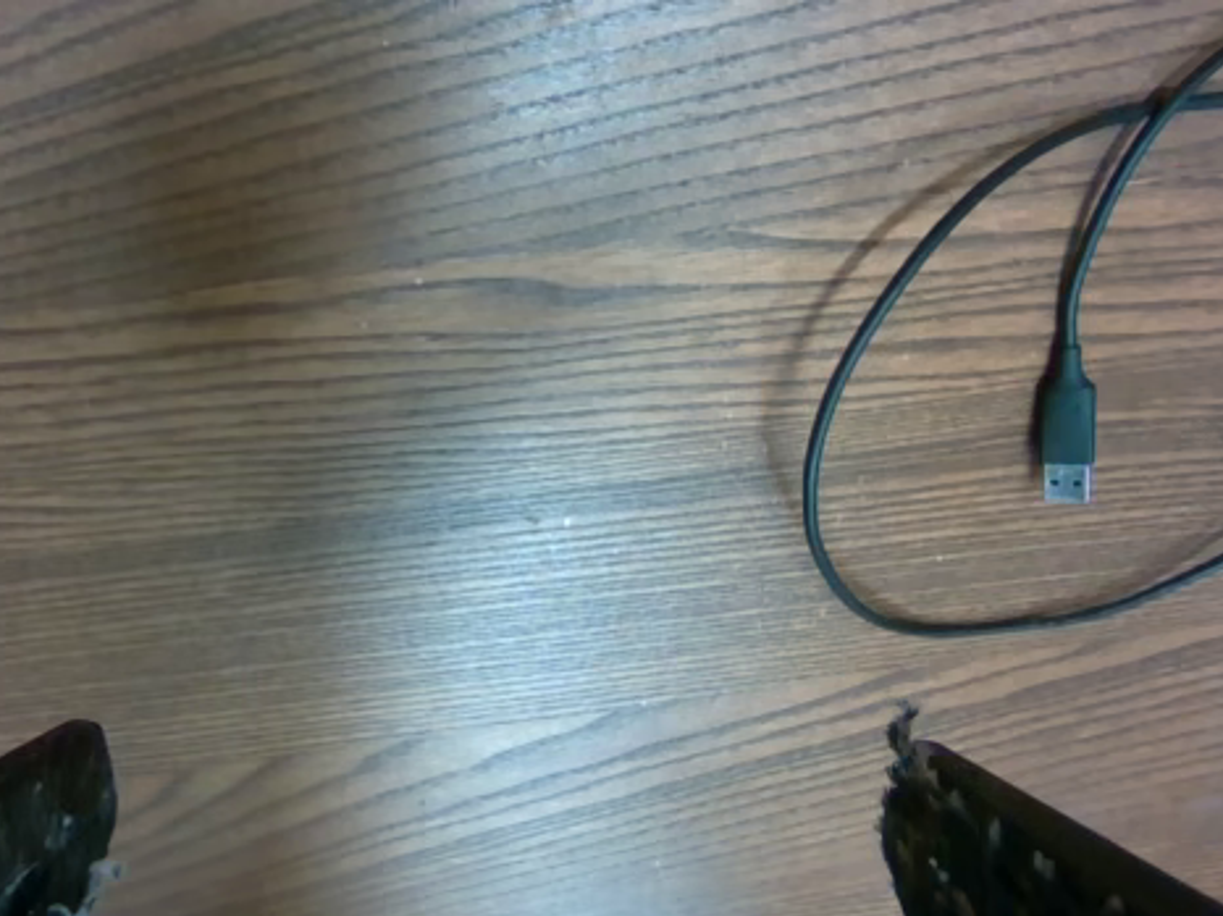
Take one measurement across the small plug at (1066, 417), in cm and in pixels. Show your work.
Physical size ≈ 5.0 cm
Edge pixels: (1066, 347), (1066, 502)
Apparent size = 502 − 347 = 155 px
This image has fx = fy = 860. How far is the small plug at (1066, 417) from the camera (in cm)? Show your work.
Distance = focal length × physical size / apparent size = 860 × 5.0 / 155 = 27.7 cm
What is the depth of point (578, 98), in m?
0.22
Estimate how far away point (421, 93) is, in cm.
21.3
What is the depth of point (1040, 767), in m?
0.34
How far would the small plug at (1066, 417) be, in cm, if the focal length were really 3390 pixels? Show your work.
Distance = focal length × physical size / apparent size = 3390 × 5.0 / 155 = 109.4 cm
